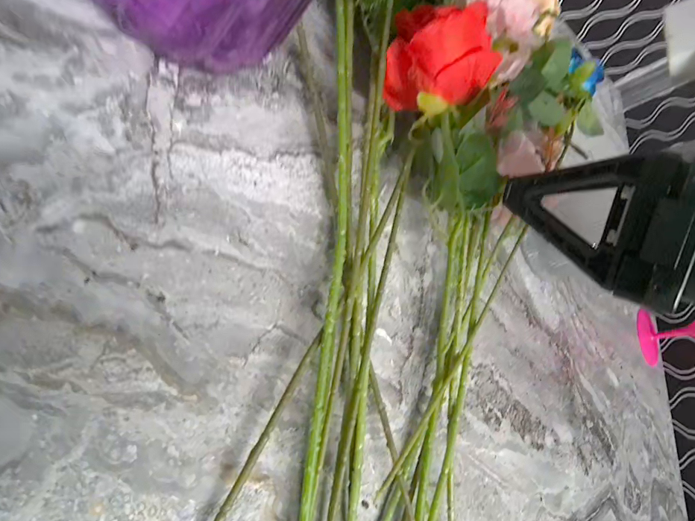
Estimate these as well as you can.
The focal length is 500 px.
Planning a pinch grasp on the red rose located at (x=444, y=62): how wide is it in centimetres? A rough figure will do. 7cm
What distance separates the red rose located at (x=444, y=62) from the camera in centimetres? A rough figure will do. 29cm
